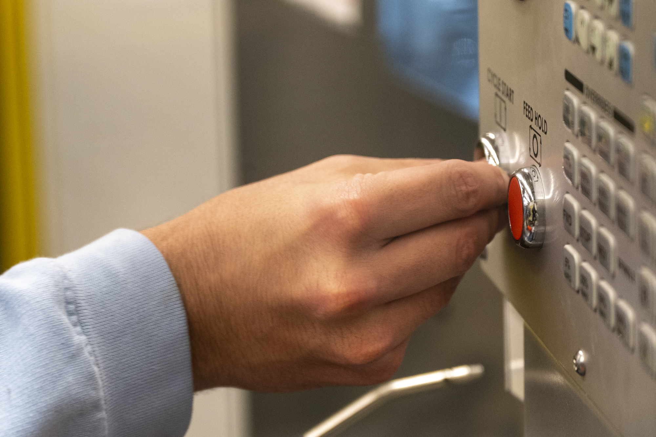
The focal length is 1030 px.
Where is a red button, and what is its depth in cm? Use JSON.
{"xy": [515, 208], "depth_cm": 43.0}
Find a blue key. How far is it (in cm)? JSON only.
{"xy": [625, 61], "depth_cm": 35.0}
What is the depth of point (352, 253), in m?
0.470
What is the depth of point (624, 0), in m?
0.348
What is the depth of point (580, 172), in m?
0.389
